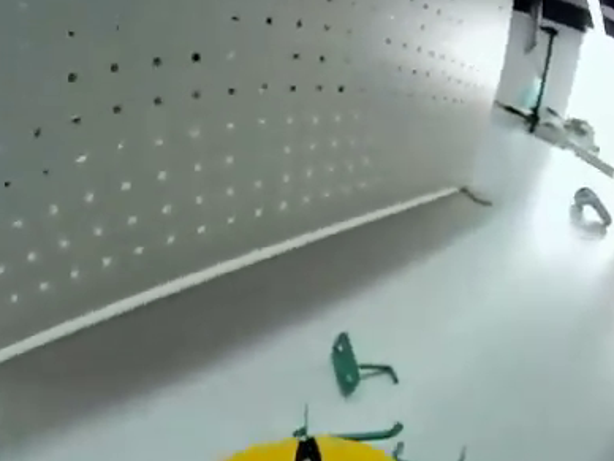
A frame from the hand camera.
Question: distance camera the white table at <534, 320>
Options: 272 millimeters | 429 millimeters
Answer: 272 millimeters

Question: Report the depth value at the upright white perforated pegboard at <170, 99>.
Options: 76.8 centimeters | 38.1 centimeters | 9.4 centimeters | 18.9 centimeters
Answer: 18.9 centimeters

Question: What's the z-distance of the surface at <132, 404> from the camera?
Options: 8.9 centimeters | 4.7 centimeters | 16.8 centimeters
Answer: 16.8 centimeters

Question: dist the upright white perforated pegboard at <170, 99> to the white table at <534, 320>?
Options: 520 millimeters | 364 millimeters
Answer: 364 millimeters

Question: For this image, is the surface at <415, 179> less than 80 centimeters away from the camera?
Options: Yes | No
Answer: Yes

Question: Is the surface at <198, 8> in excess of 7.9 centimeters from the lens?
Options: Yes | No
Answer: Yes

